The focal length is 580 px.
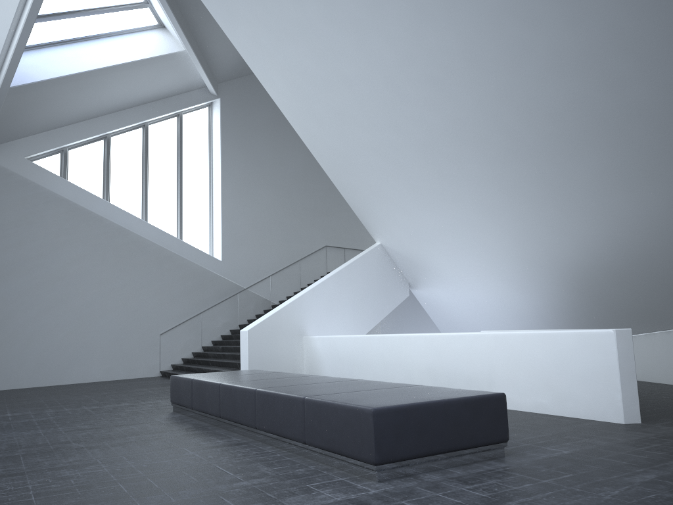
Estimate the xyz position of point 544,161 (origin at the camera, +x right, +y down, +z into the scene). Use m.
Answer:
(3.29, -1.44, 9.23)

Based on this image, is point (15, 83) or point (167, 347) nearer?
point (15, 83)

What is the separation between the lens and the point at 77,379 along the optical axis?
52.7 feet

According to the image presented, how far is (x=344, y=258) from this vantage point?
81.0 feet

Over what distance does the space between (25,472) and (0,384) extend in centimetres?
1097

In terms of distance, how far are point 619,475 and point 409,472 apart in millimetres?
1609

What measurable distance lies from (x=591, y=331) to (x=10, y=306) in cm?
1397

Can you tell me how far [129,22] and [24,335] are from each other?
9126 mm

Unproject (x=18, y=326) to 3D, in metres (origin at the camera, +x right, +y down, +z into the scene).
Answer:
(-8.24, 1.92, 15.12)

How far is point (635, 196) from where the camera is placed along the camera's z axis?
8528 mm

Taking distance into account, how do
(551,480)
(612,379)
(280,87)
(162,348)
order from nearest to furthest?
(551,480) < (612,379) < (280,87) < (162,348)

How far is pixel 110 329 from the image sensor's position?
16890mm

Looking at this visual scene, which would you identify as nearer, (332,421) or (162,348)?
(332,421)

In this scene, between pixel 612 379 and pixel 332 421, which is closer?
pixel 332 421

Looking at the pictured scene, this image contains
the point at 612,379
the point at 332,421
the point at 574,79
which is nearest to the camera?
the point at 332,421

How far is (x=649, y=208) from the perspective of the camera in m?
8.53

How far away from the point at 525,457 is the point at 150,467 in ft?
11.2

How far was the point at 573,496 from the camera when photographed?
4.01 m

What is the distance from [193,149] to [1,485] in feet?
54.8

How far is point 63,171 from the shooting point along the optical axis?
667 inches

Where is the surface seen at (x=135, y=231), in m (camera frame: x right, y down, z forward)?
(-6.16, -0.65, 17.81)

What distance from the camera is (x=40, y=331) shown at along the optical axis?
50.8ft

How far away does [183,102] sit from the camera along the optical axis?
64.4ft
